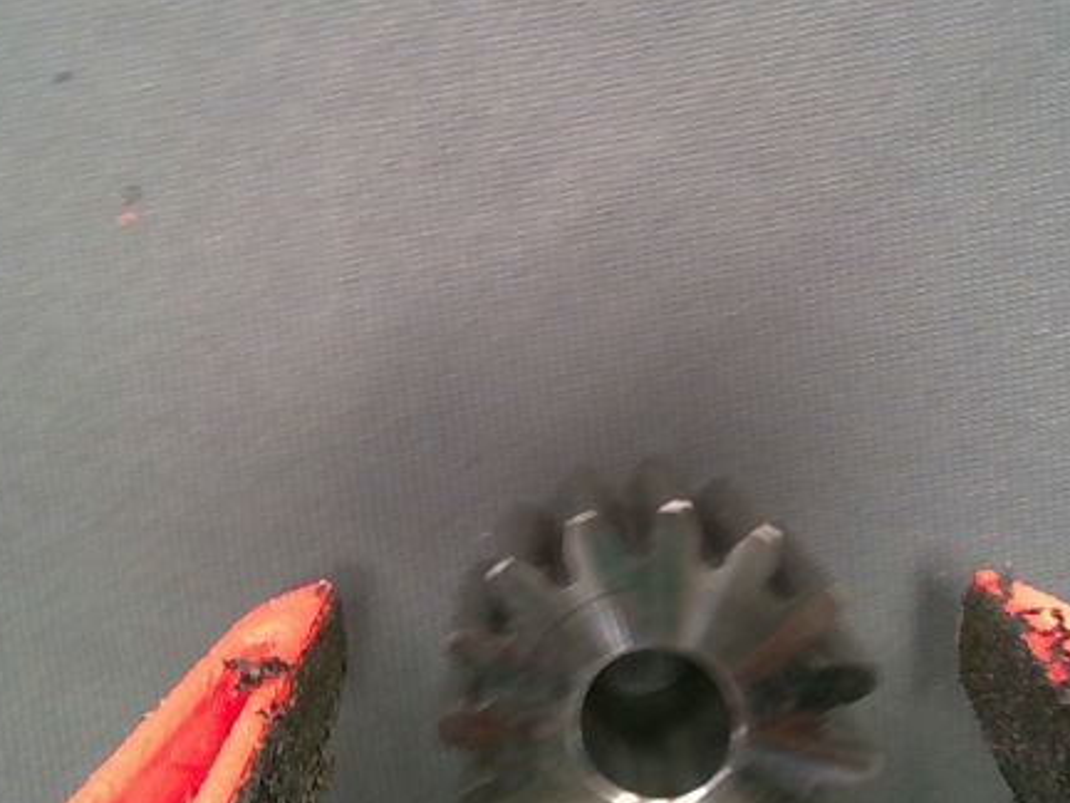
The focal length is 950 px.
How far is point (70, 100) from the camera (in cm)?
10.7
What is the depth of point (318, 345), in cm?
10.9
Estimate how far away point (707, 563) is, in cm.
9.1
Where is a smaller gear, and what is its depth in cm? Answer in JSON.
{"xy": [615, 739], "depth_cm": 9.7}
